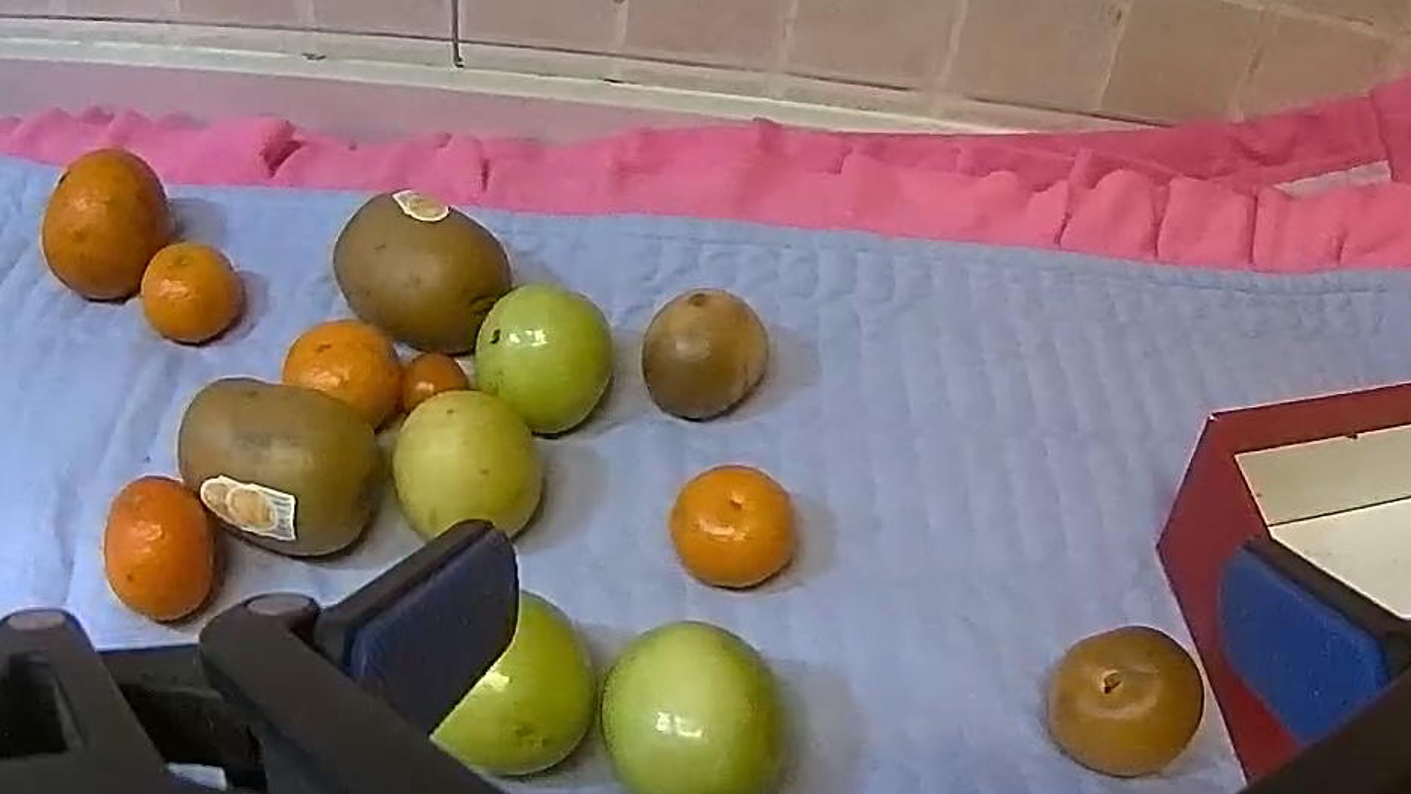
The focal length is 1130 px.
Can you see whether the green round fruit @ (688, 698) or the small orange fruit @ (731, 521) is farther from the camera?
small orange fruit
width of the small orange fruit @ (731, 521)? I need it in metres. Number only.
0.038
